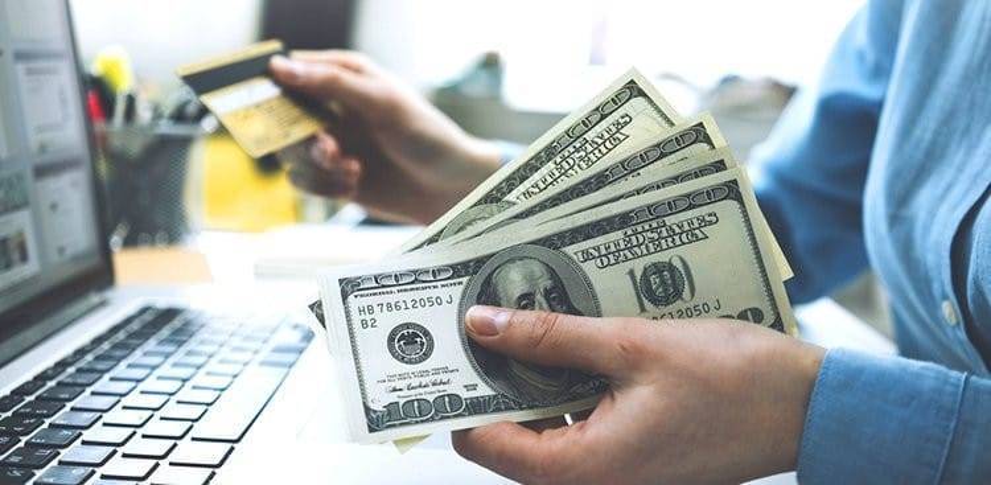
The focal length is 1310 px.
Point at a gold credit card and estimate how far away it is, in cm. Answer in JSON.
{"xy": [251, 99], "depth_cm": 64.7}
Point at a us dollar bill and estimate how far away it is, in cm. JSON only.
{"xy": [539, 272], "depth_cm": 47.7}
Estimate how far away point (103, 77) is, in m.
0.789
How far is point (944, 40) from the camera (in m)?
0.575
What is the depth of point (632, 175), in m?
0.495
